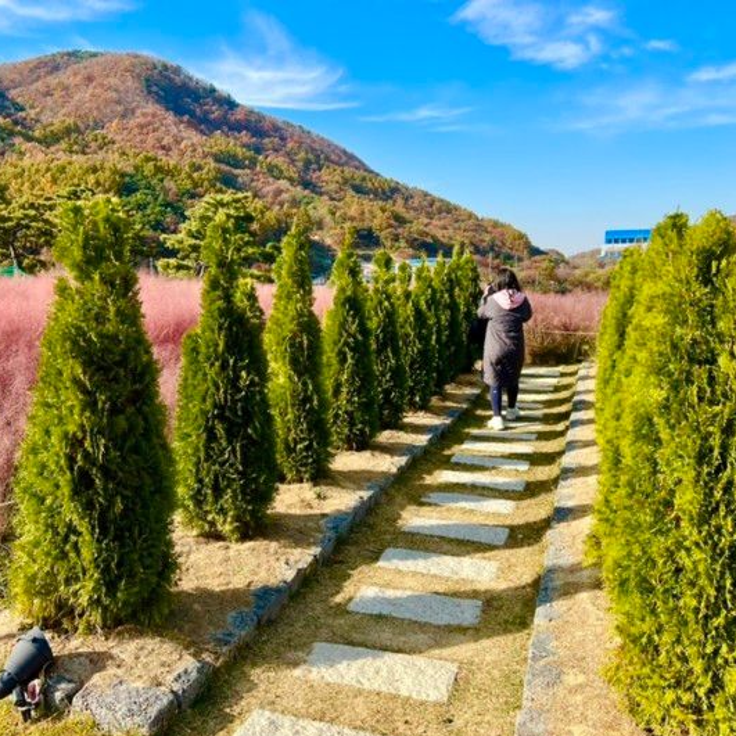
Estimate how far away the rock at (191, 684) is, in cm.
271.1
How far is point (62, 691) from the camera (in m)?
2.582
